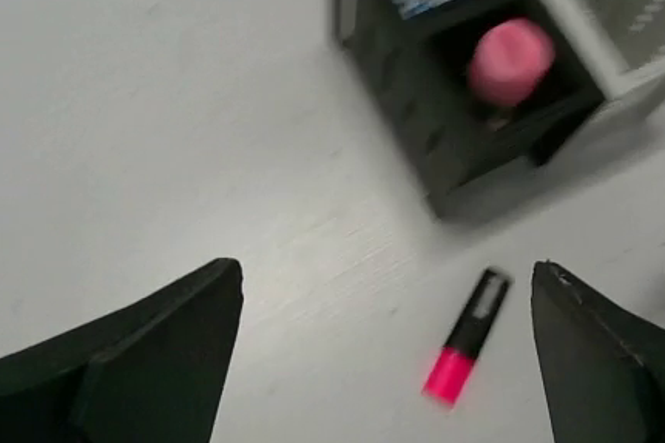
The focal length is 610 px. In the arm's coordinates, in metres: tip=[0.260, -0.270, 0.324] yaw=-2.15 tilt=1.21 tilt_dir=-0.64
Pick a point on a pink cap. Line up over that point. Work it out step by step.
Pink cap: at (514, 53)
Going straight down, the gripper lands at: (340, 359)
Offset right in the image ≈ 0.092 m
Offset up in the image ≈ 0.165 m
Image right, in the arm's axes = (cos(yaw), sin(yaw)) = (cos(-2.15), sin(-2.15)) = (-0.547, -0.837)
Image up, in the arm's axes = (-sin(yaw), cos(yaw)) = (0.837, -0.547)
Move = offset right × image right + offset up × image up = 0.092 × (-0.547, -0.837) + 0.165 × (0.837, -0.547) = (0.088, -0.167) m
Target = tip + move = (0.260, -0.270) + (0.088, -0.167) = (0.348, -0.437) m
Distance to move = √(0.088² + (-0.167)²) = 0.189 m
Already lined up (within 0.02 m)? 0.189 ≥ 0.02, so no
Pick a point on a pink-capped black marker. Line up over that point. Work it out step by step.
Pink-capped black marker: at (463, 346)
Going straight down, the gripper lands at: (340, 359)
Offset right in the image ≈ 0.089 m
Offset up in the image ≈ 0.009 m
Image right, in the arm's axes = (cos(yaw), sin(yaw)) = (cos(-2.15), sin(-2.15)) = (-0.547, -0.837)
Image up, in the arm's axes = (-sin(yaw), cos(yaw)) = (0.837, -0.547)
Move = offset right × image right + offset up × image up = 0.089 × (-0.547, -0.837) + 0.009 × (0.837, -0.547) = (-0.041, -0.079) m
Target = tip + move = (0.260, -0.270) + (-0.041, -0.079) = (0.219, -0.349) m
Distance to move = √((-0.041)² + (-0.079)²) = 0.089 m
Already lined up (within 0.02 m)? 0.089 ≥ 0.02, so no
